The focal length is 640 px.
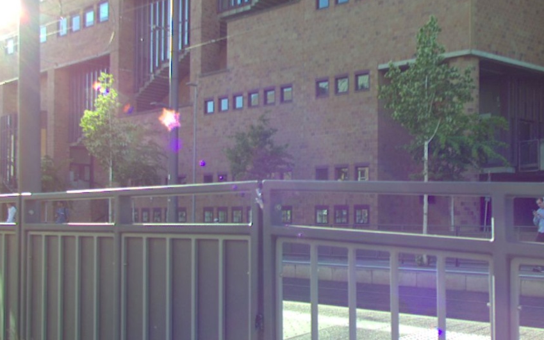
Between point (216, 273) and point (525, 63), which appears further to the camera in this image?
point (525, 63)

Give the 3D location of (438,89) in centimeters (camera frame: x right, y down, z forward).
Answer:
(393, -182, 1524)

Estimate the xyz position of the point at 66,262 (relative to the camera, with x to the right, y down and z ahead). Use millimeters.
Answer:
(-6575, 2904, 20261)

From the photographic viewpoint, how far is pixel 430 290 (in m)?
11.9

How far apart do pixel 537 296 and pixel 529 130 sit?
28.1m

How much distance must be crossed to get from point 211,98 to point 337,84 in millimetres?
8986

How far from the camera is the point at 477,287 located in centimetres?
1152

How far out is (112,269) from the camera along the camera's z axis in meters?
17.6

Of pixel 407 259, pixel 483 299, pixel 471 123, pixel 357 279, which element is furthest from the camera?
pixel 471 123

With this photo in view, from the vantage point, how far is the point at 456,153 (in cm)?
2508

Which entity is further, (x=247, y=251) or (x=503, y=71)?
(x=503, y=71)

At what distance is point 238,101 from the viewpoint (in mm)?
38682

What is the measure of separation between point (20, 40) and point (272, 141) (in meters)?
31.8

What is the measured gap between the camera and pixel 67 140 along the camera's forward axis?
5070 cm

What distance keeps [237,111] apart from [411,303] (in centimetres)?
2739

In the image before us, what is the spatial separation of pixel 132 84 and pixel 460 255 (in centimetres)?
3474

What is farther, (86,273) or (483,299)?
(86,273)

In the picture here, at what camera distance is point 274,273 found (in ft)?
48.1

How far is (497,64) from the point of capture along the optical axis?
2972cm

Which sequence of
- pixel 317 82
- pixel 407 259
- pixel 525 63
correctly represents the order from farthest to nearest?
pixel 317 82
pixel 525 63
pixel 407 259

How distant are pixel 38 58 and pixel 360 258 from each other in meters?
14.1

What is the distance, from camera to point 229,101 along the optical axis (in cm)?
3720

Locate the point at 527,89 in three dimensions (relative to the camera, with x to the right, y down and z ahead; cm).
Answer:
(1283, -393, 3261)
